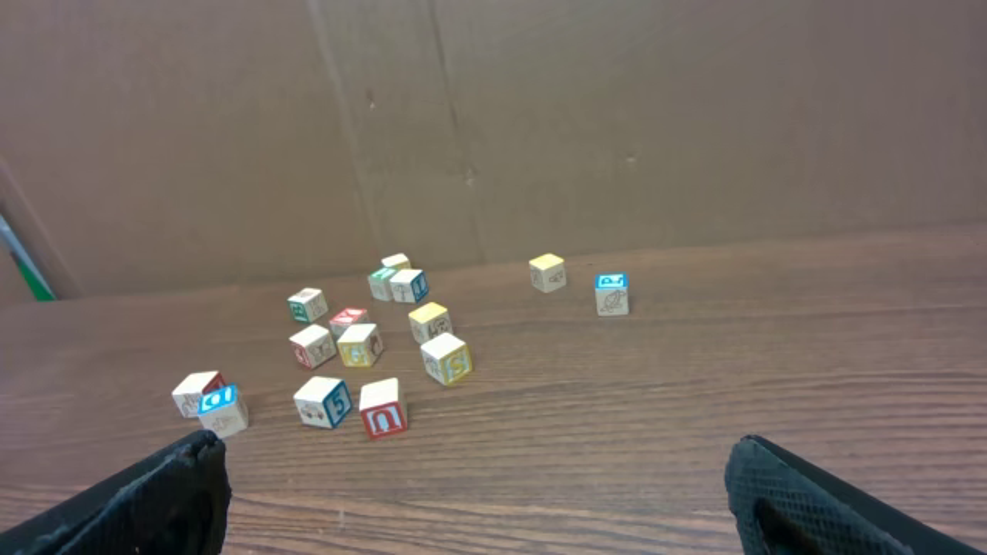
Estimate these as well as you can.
- quick check: the blue-faced cube near [611, 282] left or right of the tool tip
Reply in plain English.
- Relative to my fingers, the blue-faced cube near [611, 282] is on my right.
- Tell me whether the jaws would still fall short of the blue-faced cube near [611, 282] once pushed 50 centimetres along their axis. Write 1 for yes and 0 for no.
- 0
